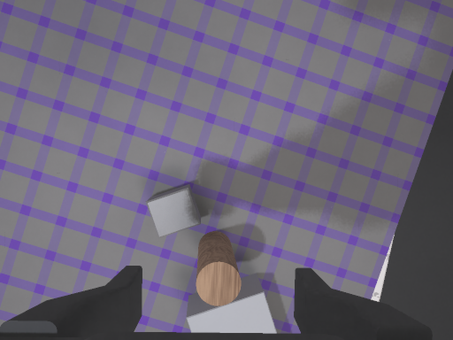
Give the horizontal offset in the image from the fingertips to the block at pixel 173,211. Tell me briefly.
It comes to 3.5 centimetres left.

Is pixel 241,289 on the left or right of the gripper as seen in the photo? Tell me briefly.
Right!

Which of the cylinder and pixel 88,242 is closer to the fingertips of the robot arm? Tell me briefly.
It's the cylinder that's closer.

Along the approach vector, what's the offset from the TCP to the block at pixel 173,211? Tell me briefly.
13.1 centimetres along the approach axis.

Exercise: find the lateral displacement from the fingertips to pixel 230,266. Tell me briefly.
From here, 0.7 centimetres right.

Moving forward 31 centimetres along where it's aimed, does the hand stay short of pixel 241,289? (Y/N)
N.

